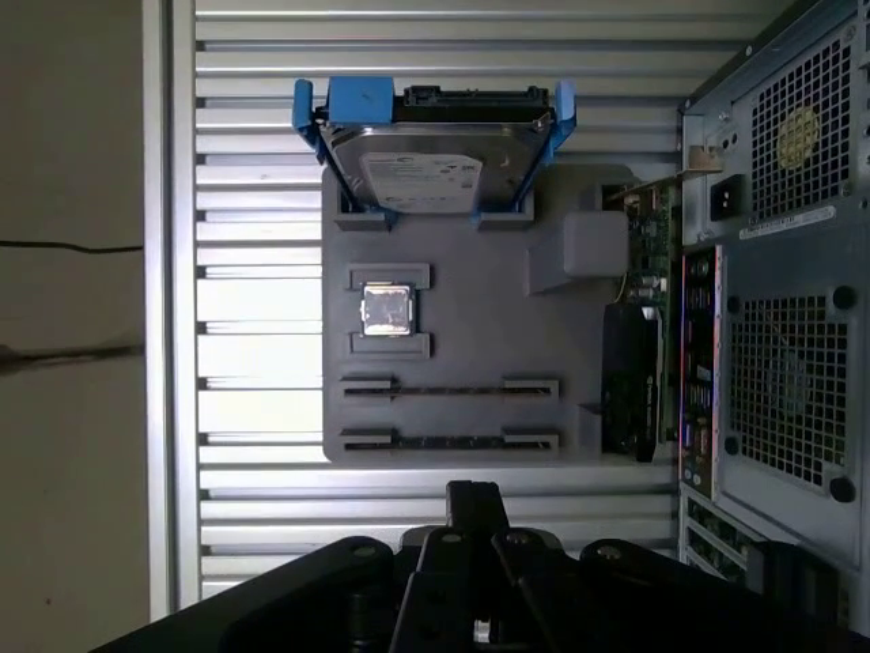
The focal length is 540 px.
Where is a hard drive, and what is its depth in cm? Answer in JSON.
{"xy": [430, 150], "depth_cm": 24.5}
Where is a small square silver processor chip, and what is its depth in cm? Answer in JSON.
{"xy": [388, 302], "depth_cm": 35.8}
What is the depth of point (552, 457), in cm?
35.5
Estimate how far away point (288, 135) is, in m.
0.376
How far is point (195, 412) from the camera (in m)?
0.376
